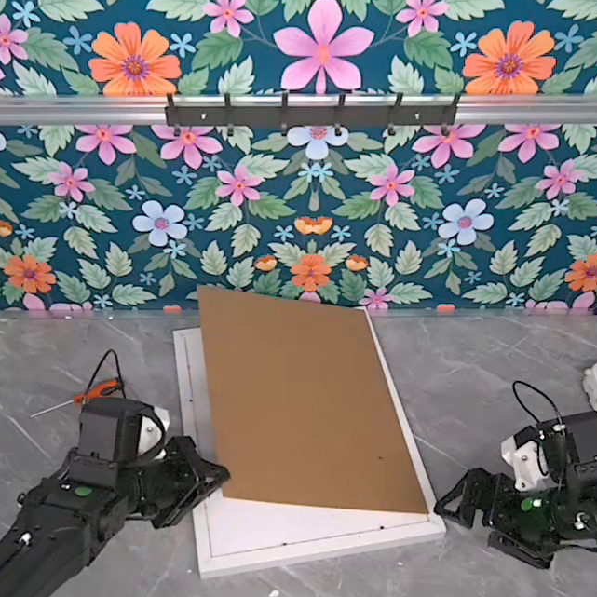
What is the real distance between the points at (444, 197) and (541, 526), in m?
0.577
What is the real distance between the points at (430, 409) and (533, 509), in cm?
37.4
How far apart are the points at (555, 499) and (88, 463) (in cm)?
47.9
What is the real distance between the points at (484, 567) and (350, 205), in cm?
58.1
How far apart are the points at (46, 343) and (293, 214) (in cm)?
48.2
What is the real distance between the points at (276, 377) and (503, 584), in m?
0.454
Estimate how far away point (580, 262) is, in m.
1.181
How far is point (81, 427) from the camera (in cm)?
68.0
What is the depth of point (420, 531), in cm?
93.5
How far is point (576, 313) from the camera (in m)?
1.251
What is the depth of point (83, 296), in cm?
122.8
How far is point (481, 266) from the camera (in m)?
1.185
